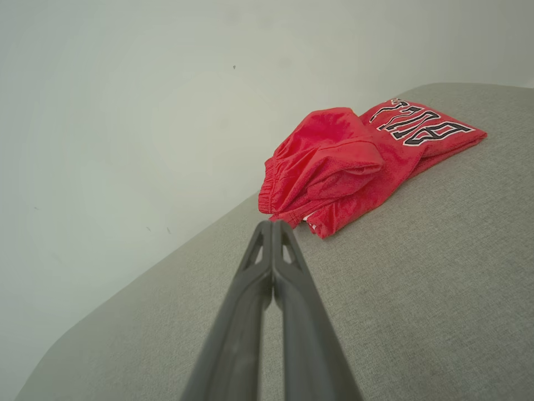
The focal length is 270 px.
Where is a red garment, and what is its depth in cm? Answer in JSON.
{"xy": [329, 181], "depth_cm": 27.9}
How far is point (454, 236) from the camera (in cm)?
21.7
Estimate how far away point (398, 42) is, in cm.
57.1
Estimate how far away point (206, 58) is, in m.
0.540
